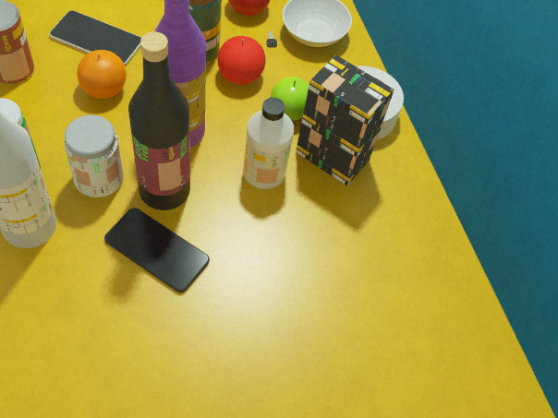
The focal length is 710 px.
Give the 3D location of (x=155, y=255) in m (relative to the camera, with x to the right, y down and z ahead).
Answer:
(-0.171, 0.064, 0.981)

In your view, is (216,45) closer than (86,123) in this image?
No

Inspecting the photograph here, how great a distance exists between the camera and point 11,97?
1111mm

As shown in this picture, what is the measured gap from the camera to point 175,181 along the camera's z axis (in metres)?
0.976

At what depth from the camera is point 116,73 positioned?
1084 millimetres

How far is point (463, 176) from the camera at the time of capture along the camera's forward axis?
134.8 cm

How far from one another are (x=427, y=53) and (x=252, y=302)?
26.75 inches

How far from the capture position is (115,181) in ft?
3.326

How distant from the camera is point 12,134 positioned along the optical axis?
81.2 centimetres

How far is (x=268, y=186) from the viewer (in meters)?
1.063

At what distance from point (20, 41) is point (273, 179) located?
43.8 centimetres

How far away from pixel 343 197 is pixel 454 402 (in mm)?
331

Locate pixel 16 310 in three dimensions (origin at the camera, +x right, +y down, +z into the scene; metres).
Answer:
(-0.346, 0.134, 0.928)

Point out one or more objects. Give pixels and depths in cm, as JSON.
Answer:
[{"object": "phone", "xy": [95, 36], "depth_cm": 118.4}, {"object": "bowl", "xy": [316, 19], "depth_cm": 125.8}, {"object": "bottle", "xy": [160, 130], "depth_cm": 87.2}]

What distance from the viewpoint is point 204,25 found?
110.9cm

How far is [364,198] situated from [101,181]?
0.387 metres
